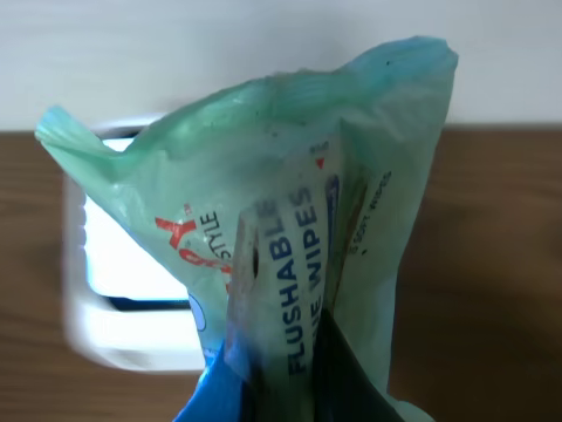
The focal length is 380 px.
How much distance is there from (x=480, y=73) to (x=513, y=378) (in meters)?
0.174

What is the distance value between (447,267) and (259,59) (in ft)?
0.552

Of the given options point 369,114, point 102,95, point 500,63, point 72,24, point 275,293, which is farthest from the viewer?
point 102,95

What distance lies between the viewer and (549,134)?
0.271 meters

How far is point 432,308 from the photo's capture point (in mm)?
224

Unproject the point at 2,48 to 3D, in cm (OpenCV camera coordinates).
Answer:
(-15.9, -9.3, 21.2)

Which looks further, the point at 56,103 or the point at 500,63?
the point at 56,103

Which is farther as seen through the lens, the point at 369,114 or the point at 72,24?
the point at 72,24

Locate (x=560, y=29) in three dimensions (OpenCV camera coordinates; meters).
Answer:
(0.147, -0.095, 0.200)

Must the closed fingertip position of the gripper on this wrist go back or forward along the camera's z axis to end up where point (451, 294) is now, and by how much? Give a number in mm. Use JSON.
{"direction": "forward", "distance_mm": 132}

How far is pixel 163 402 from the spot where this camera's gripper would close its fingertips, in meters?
0.149

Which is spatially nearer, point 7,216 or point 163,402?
point 163,402

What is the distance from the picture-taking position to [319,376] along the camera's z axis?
75 millimetres

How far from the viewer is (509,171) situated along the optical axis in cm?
26.1

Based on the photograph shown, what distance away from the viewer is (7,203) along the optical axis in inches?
10.42

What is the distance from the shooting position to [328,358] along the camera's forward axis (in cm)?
7.2

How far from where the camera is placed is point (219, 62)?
0.220 metres

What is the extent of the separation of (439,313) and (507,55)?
0.152m

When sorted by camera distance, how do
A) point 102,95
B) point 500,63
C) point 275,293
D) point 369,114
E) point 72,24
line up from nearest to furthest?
point 275,293, point 369,114, point 72,24, point 500,63, point 102,95

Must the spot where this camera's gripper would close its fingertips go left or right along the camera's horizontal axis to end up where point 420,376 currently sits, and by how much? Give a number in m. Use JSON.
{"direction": "right", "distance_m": 0.079}

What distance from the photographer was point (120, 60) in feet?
0.719

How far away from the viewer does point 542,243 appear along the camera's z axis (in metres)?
0.239

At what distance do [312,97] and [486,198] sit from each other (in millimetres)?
214

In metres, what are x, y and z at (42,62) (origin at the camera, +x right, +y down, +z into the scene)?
(-0.142, -0.088, 0.222)

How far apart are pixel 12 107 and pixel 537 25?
328 millimetres

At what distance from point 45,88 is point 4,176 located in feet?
0.267

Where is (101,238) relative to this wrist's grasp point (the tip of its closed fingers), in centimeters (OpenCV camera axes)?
(-7.9, -2.2, 7.3)
